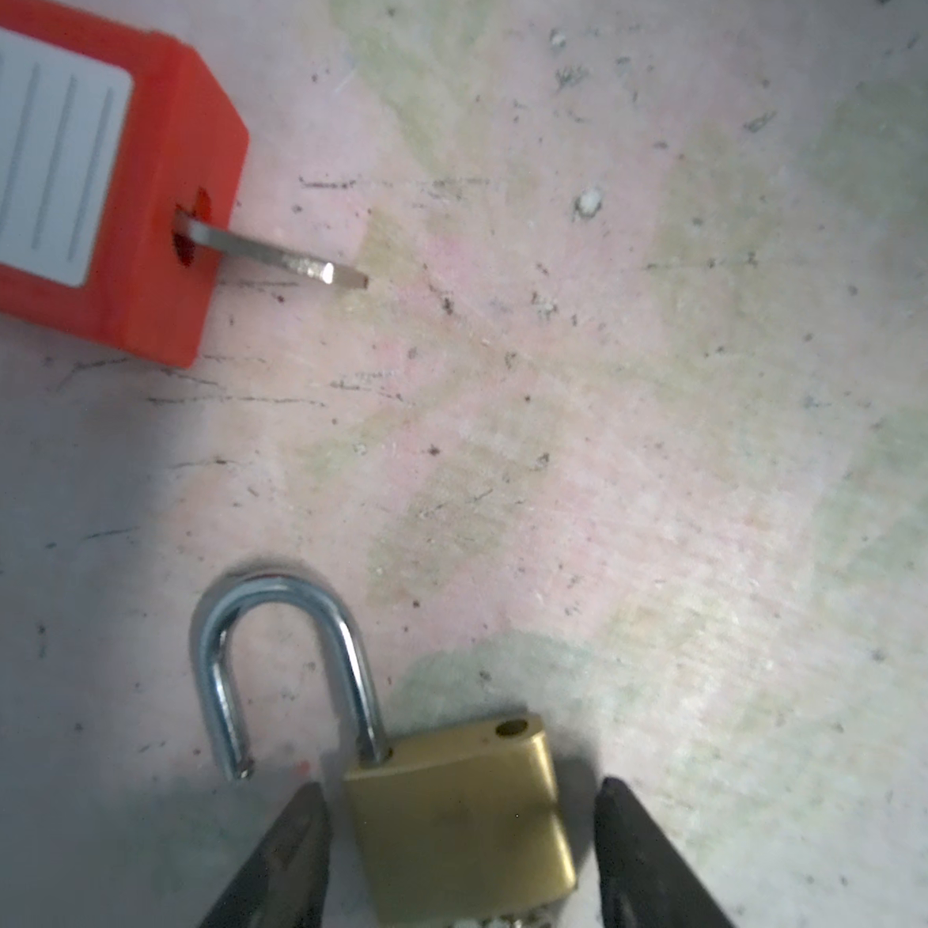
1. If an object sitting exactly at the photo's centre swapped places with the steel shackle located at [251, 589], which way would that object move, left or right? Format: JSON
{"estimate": "left"}
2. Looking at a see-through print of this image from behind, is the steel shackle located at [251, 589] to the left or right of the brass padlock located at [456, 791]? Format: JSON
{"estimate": "right"}
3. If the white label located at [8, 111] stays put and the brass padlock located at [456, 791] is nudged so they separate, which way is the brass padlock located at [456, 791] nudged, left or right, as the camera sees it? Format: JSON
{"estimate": "right"}
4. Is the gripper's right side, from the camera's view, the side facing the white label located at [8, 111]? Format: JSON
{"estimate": "no"}
